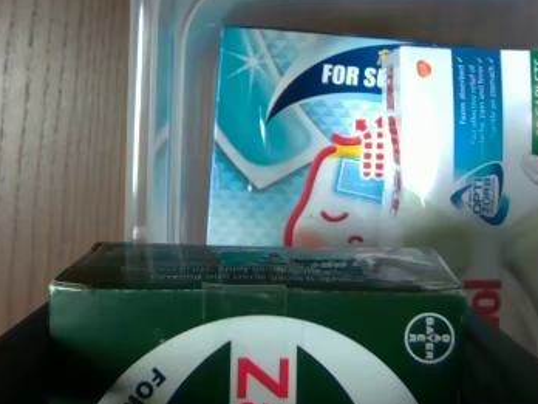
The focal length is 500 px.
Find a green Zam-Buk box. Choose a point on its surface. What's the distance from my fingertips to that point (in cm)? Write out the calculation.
Where the fingertips would meet: at (258, 331), depth ≈ 9.5 cm
Green Zam-Buk box: at (272, 336), depth ≈ 7.3 cm
Forward = object depth − fingertip depth = 7.3 − 9.5 = -2.2 cm
Right of the fingertips ≈ 0.2 cm
Down from the fingertips ≈ -0.7 cm
Distance = √(forward² + right² + down²) = √((-2.2)² + 0.2² + (-0.7)²) = 2.3 cm
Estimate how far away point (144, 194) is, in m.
0.20
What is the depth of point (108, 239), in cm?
19.8
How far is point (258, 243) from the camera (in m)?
0.17
